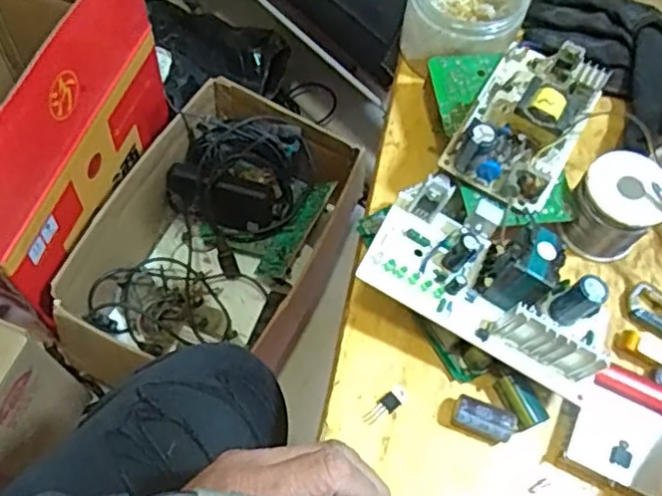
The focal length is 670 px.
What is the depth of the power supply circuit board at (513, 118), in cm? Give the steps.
Edge pixels: (568, 41), (485, 194)
True span: about 11.3 cm
Span in the image = sqrt((568 - 485)^2 + (194 - 41)^2) = 174 px
Distance = focal length * true span / span in the image = 670 * 11.3 / 174 = 43.5 cm
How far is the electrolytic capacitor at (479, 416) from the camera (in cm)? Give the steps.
Edge pixels: (454, 406), (515, 432)
True span: about 3.8 cm
Span in the image = sqrt((515 - 454)^2 + (432 - 406)^2) = 66 px
Distance = focal length * true span / span in the image = 670 * 3.8 / 66 = 38.6 cm
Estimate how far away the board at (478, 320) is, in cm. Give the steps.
Edge pixels: (379, 228), (609, 362)
True span: about 15.3 cm
Span in the image = sqrt((609 - 379)^2 + (362 - 228)^2) = 266 px
Distance = focal length * true span / span in the image = 670 * 15.3 / 266 = 38.5 cm
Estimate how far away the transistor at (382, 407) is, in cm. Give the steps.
Edge pixels: (365, 423), (404, 388)
True span: about 3.1 cm
Span in the image = sqrt((404 - 365)^2 + (423 - 388)^2) = 52 px
Distance = focal length * true span / span in the image = 670 * 3.1 / 52 = 39.9 cm
